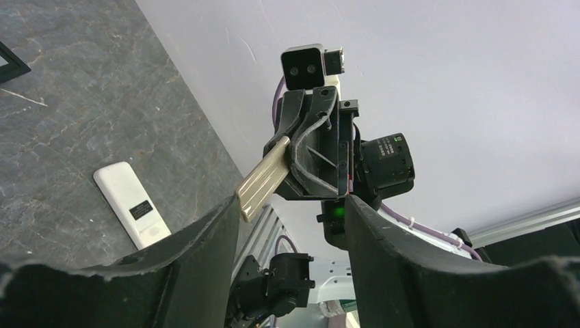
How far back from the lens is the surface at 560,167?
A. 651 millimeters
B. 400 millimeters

A

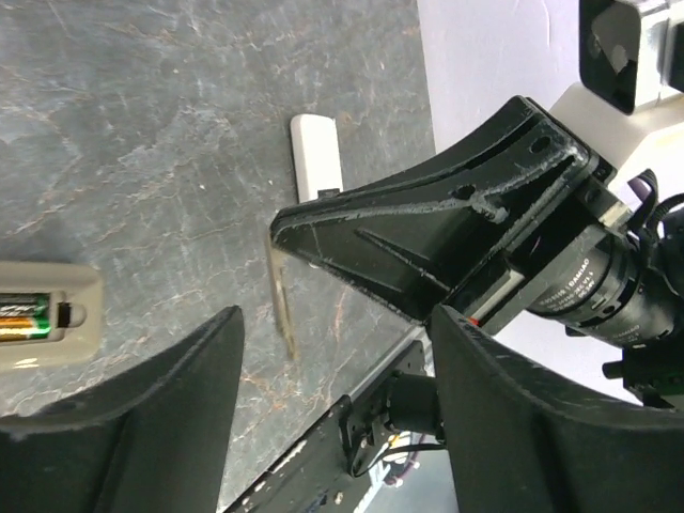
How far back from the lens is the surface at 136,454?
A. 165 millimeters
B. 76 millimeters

B

